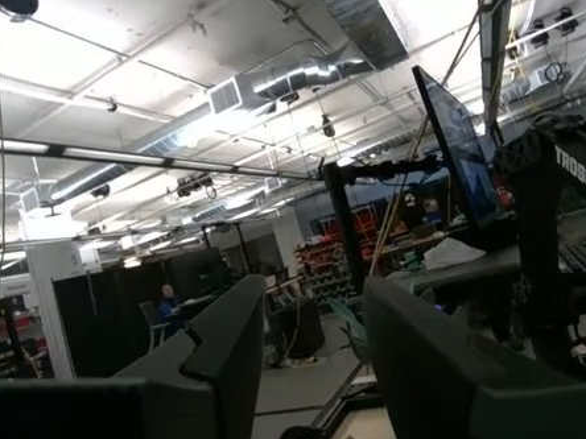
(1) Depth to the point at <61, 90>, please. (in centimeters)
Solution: 319.9
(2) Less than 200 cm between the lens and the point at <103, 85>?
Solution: no
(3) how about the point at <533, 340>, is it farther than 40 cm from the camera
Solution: yes
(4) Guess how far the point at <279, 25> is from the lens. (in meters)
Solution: 3.269
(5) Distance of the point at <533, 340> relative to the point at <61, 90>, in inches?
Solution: 139.1
